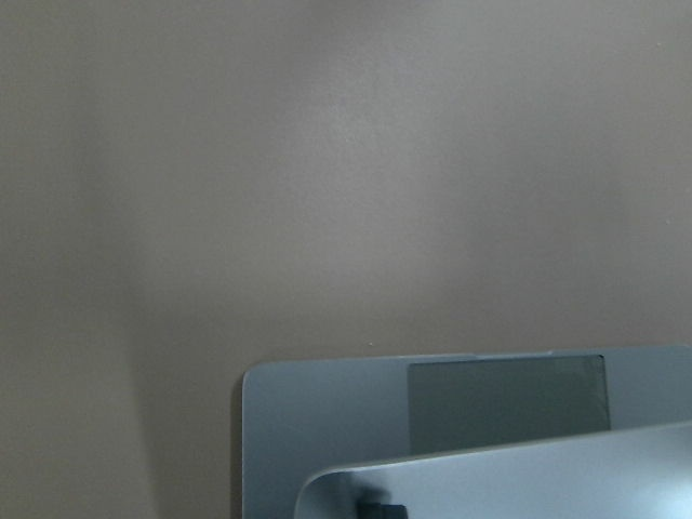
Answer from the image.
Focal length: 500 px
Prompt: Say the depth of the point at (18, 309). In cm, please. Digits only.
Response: 21.3

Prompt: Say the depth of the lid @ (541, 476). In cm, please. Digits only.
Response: 23.4

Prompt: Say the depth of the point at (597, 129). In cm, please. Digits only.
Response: 35.1

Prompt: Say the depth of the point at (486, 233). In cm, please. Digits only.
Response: 30.5

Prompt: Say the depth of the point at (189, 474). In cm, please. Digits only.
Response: 22.8

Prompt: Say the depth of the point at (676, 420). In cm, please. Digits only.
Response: 32.9

